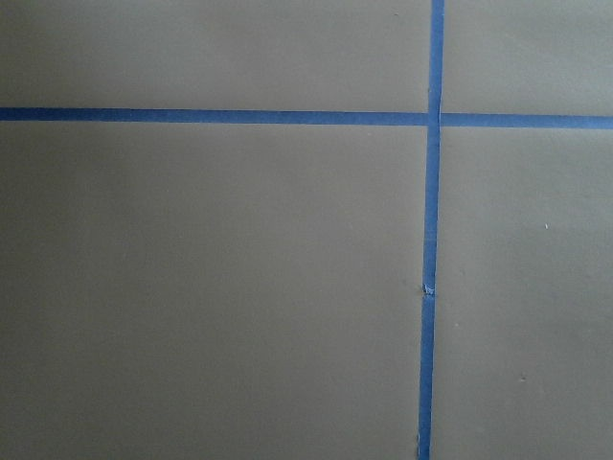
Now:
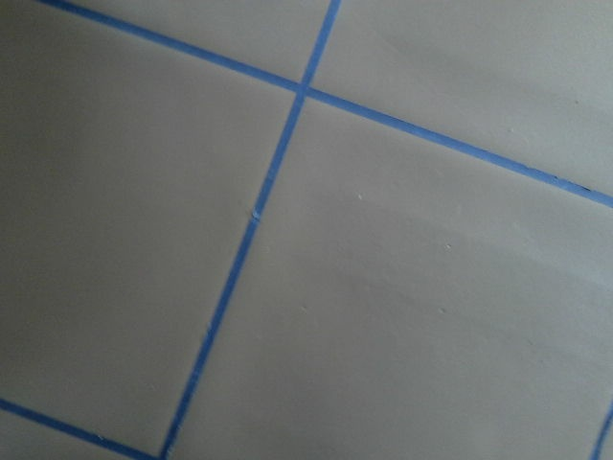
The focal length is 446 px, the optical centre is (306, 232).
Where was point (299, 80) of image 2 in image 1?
[426, 110]
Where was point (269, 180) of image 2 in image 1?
[431, 243]
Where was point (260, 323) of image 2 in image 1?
[475, 414]
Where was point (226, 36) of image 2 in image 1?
[319, 87]
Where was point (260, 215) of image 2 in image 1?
[433, 288]
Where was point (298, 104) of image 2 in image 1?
[434, 140]
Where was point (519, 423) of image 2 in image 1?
out of view
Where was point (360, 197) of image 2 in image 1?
[546, 226]
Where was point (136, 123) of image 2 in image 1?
[248, 230]
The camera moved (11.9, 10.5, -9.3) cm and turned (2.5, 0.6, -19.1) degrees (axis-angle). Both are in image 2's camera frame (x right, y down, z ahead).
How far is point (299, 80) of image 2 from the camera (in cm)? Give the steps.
Match in image 1: (426, 110)
Lens distortion: small
With the camera's turn undone = (426, 110) rotated by (-2.5, -0.6, 19.1) degrees = (450, 175)
Parallax in x = 450 - 299 = 151 px
Pixels from centre = 450 - 306 = 144 px
Depth = (focal length · move right - pixels from centre · move ahead) / parallax = (446 · 11.9 - 144 · (-9.3)) / 151 = (5307.4 - (-1339.2)) / 151 = 6646.6 / 151 = 44.0 cm
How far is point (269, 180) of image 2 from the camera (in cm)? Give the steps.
Match in image 1: (431, 243)
Lens distortion: small
With the camera's turn undone = (431, 243) rotated by (-2.5, -0.6, 19.1) degrees = (413, 302)
Parallax in x = 413 - 269 = 144 px
Pixels from centre = 413 - 306 = 107 px
Depth = (focal length · move right - pixels from centre · move ahead) / parallax = (446 · 11.9 - 107 · (-9.3)) / 144 = (5307.4 - (-995.1)) / 144 = 6302.5 / 144 = 43.8 cm
